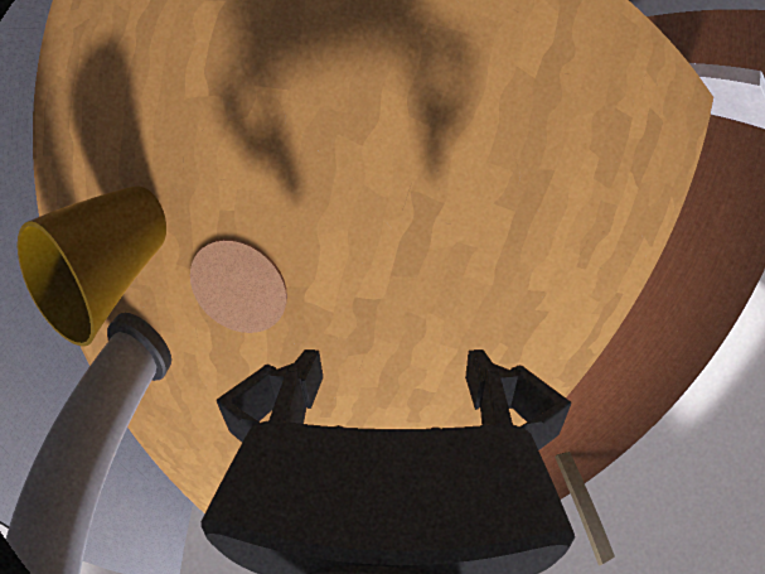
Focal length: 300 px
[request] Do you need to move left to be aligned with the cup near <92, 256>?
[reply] Yes
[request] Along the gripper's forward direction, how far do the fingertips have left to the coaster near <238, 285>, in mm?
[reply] 63 mm
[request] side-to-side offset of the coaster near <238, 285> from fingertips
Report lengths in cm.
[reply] 13.0 cm left
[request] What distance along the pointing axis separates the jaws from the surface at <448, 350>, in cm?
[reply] 10.6 cm
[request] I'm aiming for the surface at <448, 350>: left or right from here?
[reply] Right
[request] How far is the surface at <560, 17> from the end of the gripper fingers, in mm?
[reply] 275 mm
